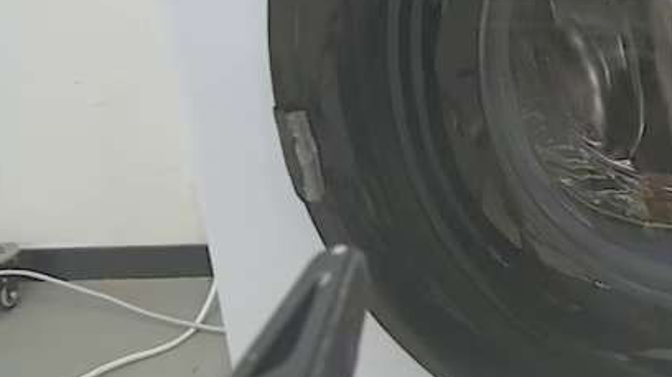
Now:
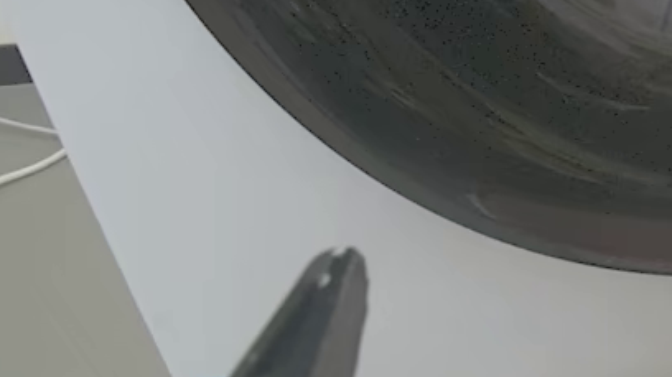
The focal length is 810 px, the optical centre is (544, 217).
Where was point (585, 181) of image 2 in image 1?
out of view
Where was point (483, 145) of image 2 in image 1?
[520, 363]
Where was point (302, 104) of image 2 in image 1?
[399, 328]
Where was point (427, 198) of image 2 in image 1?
out of view
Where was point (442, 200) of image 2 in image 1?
out of view
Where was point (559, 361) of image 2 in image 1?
out of view
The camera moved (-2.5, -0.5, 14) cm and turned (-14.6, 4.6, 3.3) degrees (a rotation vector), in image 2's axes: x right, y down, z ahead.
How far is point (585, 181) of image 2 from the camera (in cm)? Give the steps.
In image 1: out of view, so can't triangulate
Depth by eye ≈ 35.6 cm
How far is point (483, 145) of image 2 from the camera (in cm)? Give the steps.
In image 1: (520, 363)
Lens distortion: small
Without the rotation = (520, 363) rotated by (14.6, -4.6, -3.3) degrees = (458, 158)
Disparity in x = 458 - 483 = -25 px
Pixels from centre = 458 - 544 = -86 px
Depth = (focal length * move right - pixels from centre * move ahead) / disparity = (810 * (-2.5) - (-86) * 14) / (-25) = (-2025 - (-1204)) / (-25) = -821 / (-25) = 32.8 cm
